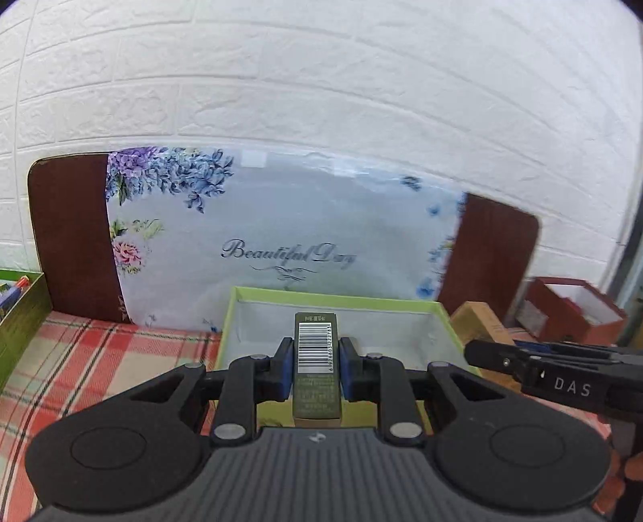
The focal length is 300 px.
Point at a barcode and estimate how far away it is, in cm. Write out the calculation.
Location: (316, 336)
Edge pixels: (297, 347), (332, 347)
Apparent size = 332 - 297 = 35 px
Physical size: about 1.6 cm
Depth = focal length * physical size / apparent size = 300 * 1.6 / 35 = 13.7 cm
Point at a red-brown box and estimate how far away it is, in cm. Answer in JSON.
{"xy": [559, 308], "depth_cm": 43.3}
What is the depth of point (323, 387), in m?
0.12
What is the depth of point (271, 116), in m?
0.32
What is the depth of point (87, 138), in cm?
27.9
